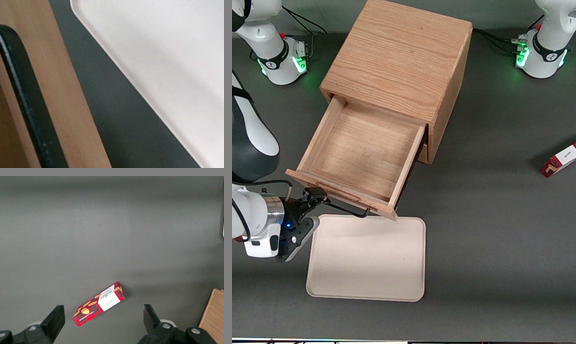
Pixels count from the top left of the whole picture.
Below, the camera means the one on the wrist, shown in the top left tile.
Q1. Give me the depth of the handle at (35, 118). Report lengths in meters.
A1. 0.155 m

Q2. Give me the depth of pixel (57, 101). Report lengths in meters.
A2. 0.234 m

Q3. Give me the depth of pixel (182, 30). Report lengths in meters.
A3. 0.395 m

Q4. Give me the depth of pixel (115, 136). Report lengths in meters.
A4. 0.441 m

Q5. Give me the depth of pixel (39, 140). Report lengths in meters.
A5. 0.153 m

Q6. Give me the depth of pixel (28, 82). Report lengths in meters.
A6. 0.163 m

